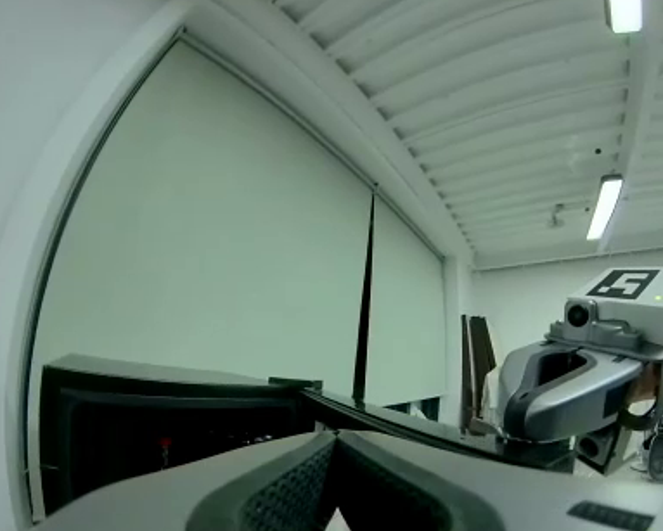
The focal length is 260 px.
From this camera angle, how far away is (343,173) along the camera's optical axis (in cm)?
193.3

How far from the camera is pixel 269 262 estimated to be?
4.236ft

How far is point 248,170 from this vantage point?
128.1 centimetres

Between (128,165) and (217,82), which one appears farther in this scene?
(217,82)

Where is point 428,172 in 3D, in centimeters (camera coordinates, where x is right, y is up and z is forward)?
(92.5, 92.1, 243.6)

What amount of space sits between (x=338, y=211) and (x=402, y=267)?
0.935 meters

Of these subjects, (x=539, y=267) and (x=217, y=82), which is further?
(x=539, y=267)

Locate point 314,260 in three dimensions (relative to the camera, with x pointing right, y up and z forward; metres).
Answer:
(-0.102, 0.032, 1.543)

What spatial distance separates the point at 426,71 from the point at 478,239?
2573 millimetres

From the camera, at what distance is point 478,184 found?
247.4 cm

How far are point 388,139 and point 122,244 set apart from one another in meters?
1.942

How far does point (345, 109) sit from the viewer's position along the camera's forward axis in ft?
5.516

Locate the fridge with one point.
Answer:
[154,428]

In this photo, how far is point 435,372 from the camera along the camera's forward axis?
258.3 centimetres

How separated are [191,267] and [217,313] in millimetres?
218

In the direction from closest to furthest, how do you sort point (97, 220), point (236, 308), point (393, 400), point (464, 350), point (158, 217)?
point (97, 220) → point (158, 217) → point (236, 308) → point (393, 400) → point (464, 350)

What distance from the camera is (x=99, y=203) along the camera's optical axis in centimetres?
74.0

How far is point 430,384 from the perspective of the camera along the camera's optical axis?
2.436 m
